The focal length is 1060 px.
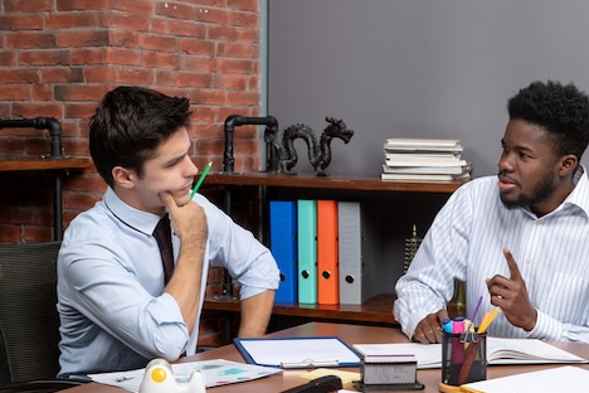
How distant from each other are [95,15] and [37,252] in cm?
138

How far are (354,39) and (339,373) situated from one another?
2297 mm

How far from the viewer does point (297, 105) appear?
4359 mm

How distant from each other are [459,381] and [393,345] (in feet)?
1.29

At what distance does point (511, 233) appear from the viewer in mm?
2971

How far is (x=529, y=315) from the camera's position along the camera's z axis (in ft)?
8.31

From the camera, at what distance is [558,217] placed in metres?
2.91

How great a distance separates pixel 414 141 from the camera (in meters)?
3.79

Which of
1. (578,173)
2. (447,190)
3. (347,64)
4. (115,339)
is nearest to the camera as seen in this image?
(115,339)

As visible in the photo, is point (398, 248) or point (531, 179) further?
point (398, 248)

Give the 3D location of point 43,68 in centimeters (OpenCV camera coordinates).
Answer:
(-92, -47, 391)

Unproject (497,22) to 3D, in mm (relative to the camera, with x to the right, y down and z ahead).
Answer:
(769, -660, 3993)

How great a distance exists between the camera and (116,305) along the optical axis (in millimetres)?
2357

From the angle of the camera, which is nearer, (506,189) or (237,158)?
(506,189)

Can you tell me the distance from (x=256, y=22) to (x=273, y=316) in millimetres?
1215

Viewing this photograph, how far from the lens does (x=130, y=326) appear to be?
2342 millimetres

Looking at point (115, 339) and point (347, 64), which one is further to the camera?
point (347, 64)

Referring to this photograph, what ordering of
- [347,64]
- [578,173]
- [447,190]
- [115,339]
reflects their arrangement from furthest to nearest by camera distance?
[347,64], [447,190], [578,173], [115,339]

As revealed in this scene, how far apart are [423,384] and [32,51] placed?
2.39m

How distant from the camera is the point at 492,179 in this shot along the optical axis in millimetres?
3116

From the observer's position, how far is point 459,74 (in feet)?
13.3

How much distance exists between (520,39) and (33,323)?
2201 millimetres

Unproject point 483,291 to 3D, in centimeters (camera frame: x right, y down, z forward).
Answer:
(53, 27, 297)
